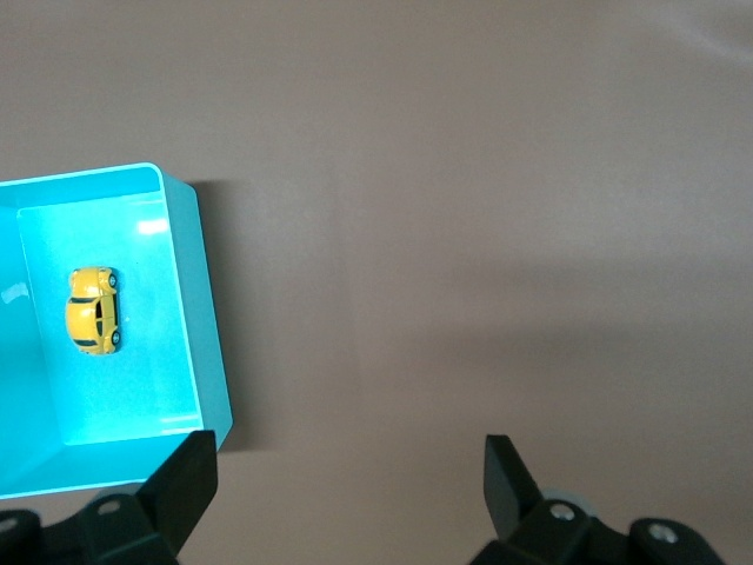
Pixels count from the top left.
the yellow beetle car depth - 51.7 centimetres
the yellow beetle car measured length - 10.0 centimetres
